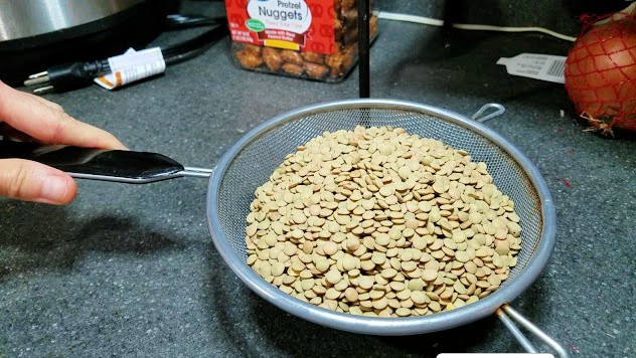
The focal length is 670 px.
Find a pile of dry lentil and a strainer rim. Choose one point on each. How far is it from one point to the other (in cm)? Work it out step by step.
Pile of dry lentil: at (382, 225), depth ≈ 33.8 cm
Strainer rim: at (385, 322), depth ≈ 28.7 cm
Offset in the image plane ≈ 3.8 cm
Depth offset = 33.8 - 28.7 = 5.1 cm
Distance = √(offset in the image plane² + depth offset²) = √(3.8² + 5.1²) = 6.4 cm
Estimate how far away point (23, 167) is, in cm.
31.9
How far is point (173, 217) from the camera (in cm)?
40.4
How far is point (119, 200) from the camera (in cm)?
42.0
